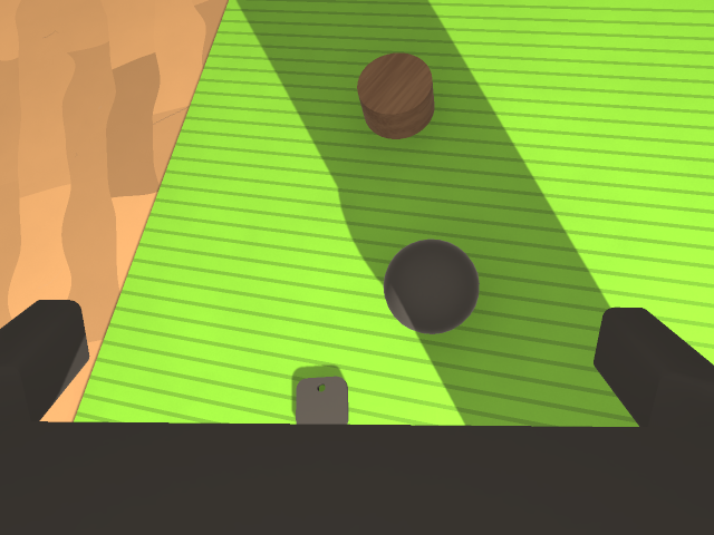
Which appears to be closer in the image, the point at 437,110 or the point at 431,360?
the point at 431,360

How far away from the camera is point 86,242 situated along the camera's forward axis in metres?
0.333

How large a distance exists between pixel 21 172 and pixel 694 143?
382mm

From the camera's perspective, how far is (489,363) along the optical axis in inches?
10.53

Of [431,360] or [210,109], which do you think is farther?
[210,109]

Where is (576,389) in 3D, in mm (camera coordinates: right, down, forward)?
(96, 54, 257)

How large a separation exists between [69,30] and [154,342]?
0.244 m

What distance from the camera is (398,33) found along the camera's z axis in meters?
0.349

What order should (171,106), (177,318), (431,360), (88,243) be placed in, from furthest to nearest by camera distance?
1. (171,106)
2. (88,243)
3. (177,318)
4. (431,360)

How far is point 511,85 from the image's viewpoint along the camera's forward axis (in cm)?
32.1

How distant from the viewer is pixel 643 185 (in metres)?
0.287

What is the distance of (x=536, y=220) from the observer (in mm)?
290

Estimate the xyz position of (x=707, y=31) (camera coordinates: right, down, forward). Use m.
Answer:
(0.187, -0.126, 0.312)

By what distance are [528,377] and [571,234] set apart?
2.91 inches

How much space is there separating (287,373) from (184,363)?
0.178 ft

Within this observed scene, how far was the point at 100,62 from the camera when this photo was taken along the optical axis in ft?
1.263

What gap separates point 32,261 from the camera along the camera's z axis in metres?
0.335
